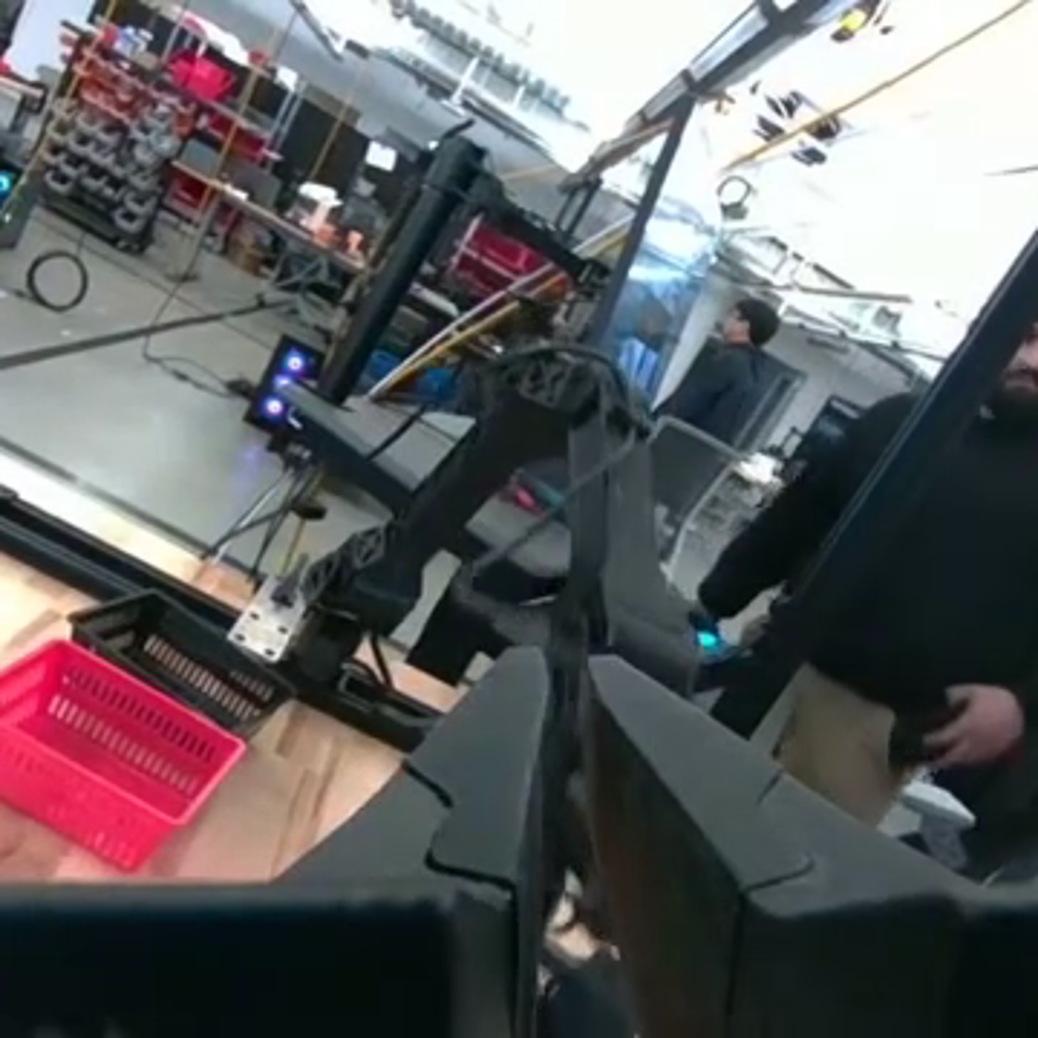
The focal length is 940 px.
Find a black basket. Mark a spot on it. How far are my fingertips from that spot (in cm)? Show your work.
Where the fingertips would meet: pixel (567, 691), depth ≈ 11.0 cm
Black basket: pixel (148, 632), depth ≈ 64.5 cm
Forward = object depth - fingertip depth = 64.5 - 11.0 = 53.5 cm
Right of the fingertips ≈ -24.0 cm
Down from the fingertips ≈ 5.3 cm
Distance = √(forward² + right² + down²) = √(53.5² + (-24.0)² + 5.3²) = 58.9 cm
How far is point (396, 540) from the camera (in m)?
0.735
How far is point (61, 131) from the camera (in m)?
2.952
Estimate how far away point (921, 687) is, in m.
0.993
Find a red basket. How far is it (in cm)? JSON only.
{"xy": [64, 777], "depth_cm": 48.8}
